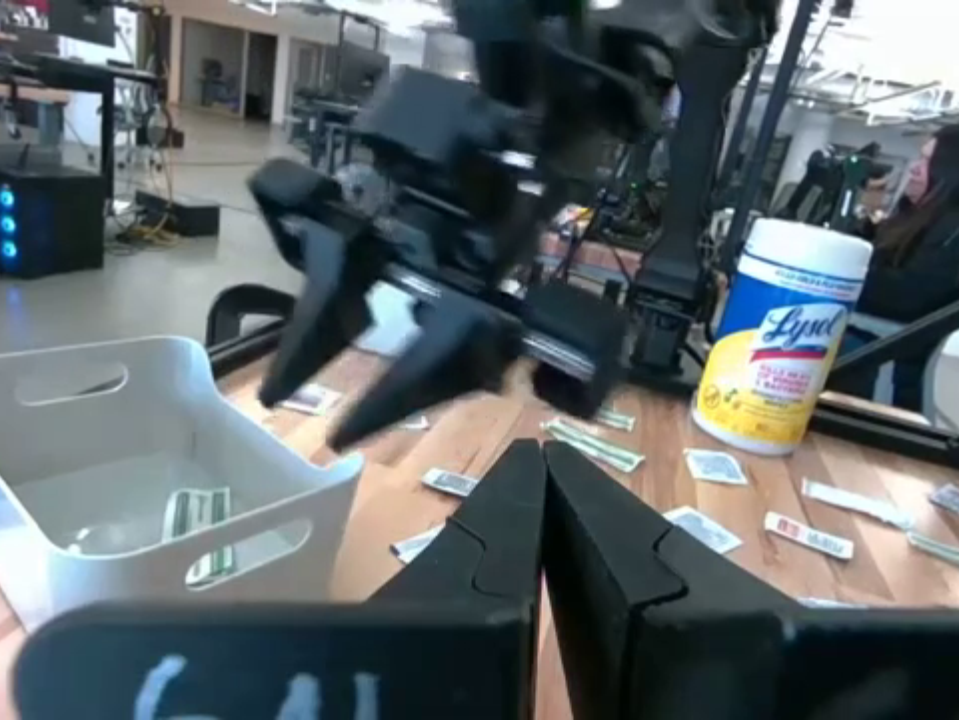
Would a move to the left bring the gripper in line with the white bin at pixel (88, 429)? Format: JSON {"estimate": true}
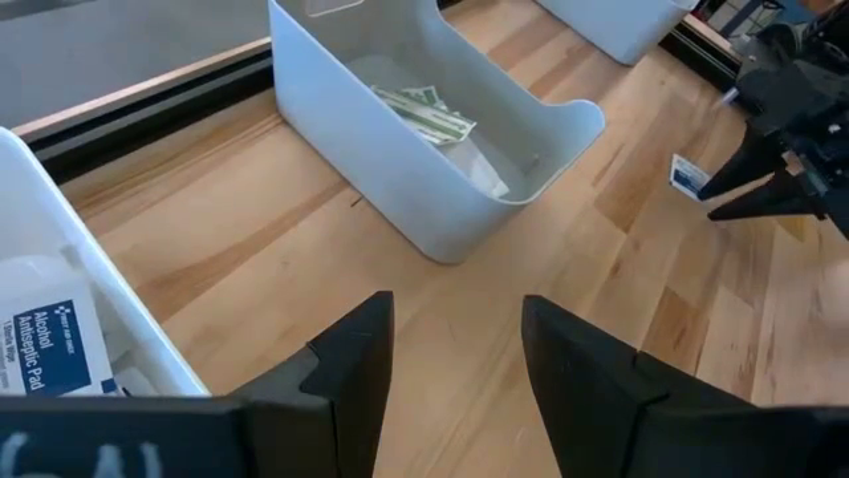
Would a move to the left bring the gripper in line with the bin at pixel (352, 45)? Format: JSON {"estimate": true}
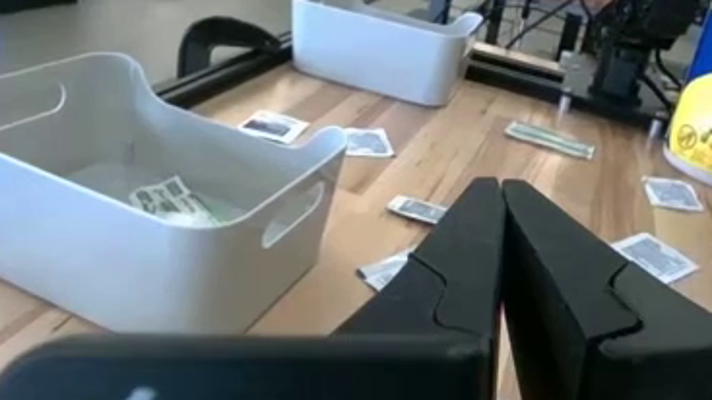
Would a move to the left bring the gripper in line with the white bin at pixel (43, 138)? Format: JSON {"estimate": true}
